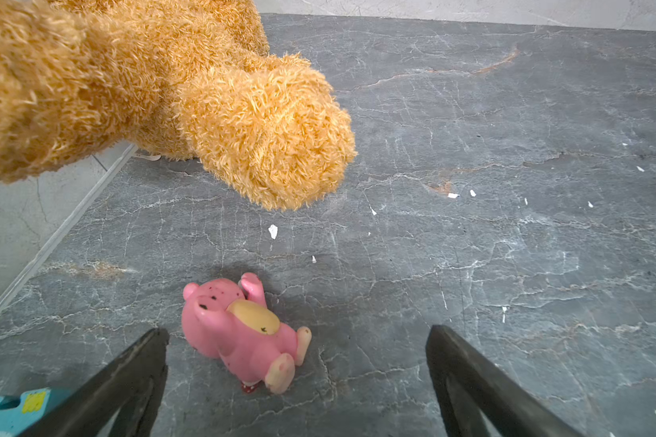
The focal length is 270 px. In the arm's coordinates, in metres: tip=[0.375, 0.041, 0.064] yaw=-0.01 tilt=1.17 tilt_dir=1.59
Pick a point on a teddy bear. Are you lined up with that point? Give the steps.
Teddy bear: at (231, 328)
Spot straight below the gripper: (305, 374)
Offset right in the image ~ -0.030 m
Offset up in the image ~ 0.011 m
Image right, in the arm's axes = (cos(yaw), sin(yaw)) = (cos(-0.01), sin(-0.01)) = (1.000, -0.010)
Image up, in the arm's axes = (-sin(yaw), cos(yaw)) = (0.010, 1.000)
Move = offset right * image right + offset up * image up = -0.030 * (1.000, -0.010) + 0.011 * (0.010, 1.000) = (-0.030, 0.011) m
Target = tip + move = (0.375, 0.041) + (-0.030, 0.011) = (0.345, 0.052) m
Length of the move = sqrt((-0.030)**2 + 0.011**2) = 0.032 m
Lined up (within 0.02 m)? 0.032 >= 0.02, so no
